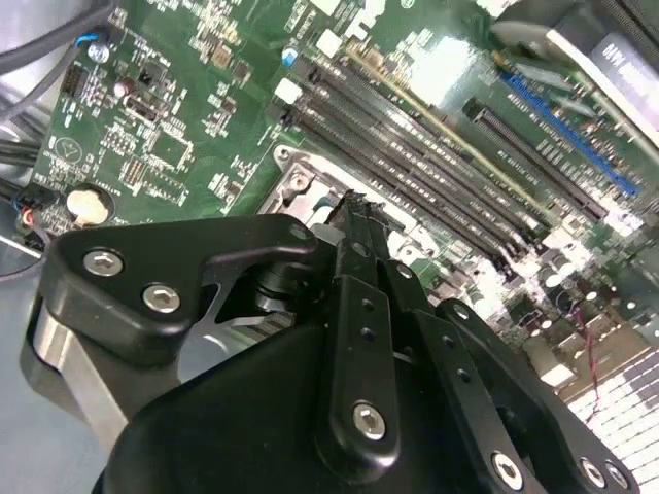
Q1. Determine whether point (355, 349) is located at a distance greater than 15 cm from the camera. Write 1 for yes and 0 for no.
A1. 0

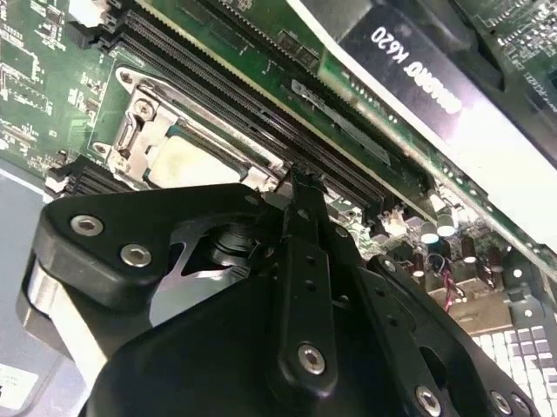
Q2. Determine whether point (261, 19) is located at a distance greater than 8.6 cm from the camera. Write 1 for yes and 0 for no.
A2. 1

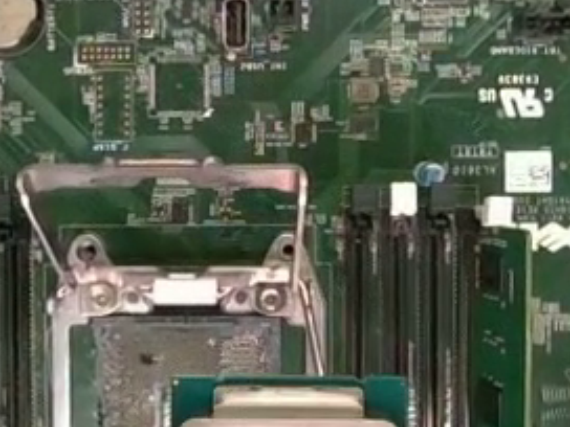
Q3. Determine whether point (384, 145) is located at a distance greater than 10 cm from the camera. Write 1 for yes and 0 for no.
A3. 1

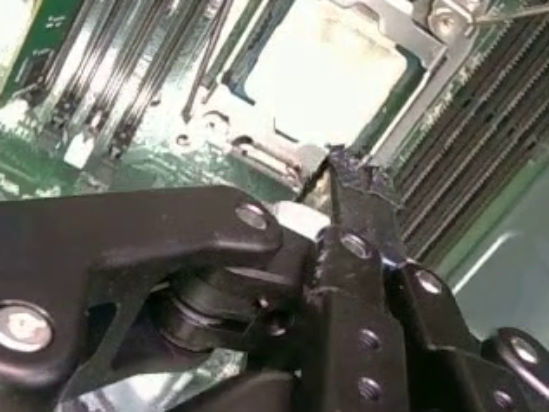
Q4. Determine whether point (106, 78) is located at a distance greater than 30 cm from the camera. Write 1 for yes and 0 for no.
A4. 0

